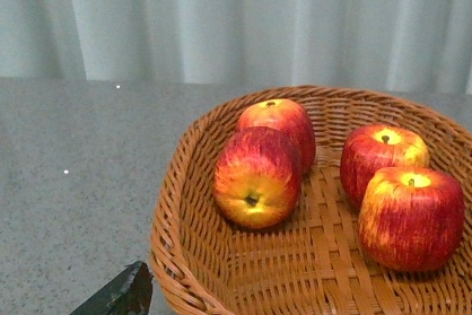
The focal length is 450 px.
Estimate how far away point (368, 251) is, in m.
0.29
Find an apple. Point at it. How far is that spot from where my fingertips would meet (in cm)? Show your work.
Where the fingertips would meet: pixel (332, 268), depth ~ 10.2 cm
Apple: pixel (411, 217), depth ~ 26.9 cm
Ahead = object depth - fingertip depth = 26.9 - 10.2 = 16.7 cm
Right of the fingertips ~ 6.2 cm
Down from the fingertips ~ 0.5 cm
Distance = sqrt(ahead**2 + right**2 + down**2) = sqrt(16.7**2 + 6.2**2 + 0.5**2) = 17.8 cm
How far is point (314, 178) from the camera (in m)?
0.41
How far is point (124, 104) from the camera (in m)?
0.59
